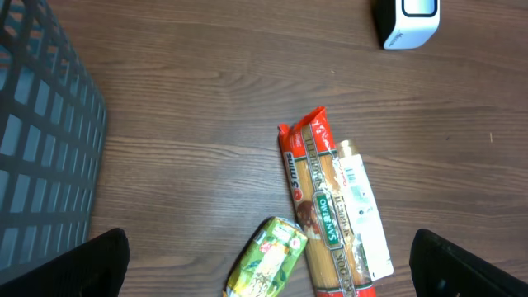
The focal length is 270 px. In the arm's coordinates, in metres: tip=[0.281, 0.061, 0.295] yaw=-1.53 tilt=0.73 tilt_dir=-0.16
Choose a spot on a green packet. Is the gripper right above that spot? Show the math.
Green packet: at (262, 271)
Going straight down, the gripper lands at: (224, 225)
Gap right in the picture ≈ 0.051 m
Gap up in the picture ≈ -0.058 m
Picture right, in the arm's axes = (cos(yaw), sin(yaw)) = (cos(-1.53), sin(-1.53)) = (0.041, -0.999)
Picture up, in the arm's axes = (-sin(yaw), cos(yaw)) = (0.999, 0.041)
Move = gap right × picture right + gap up × picture up = 0.051 × (0.041, -0.999) + (-0.058) × (0.999, 0.041) = (-0.056, -0.053) m
Goal = tip + move = (0.281, 0.061) + (-0.056, -0.053) = (0.225, 0.008) m
Distance to move = √((-0.056)² + (-0.053)²) = 0.077 m
Lined up (within 0.02 m)? 0.077 ≥ 0.02, so no
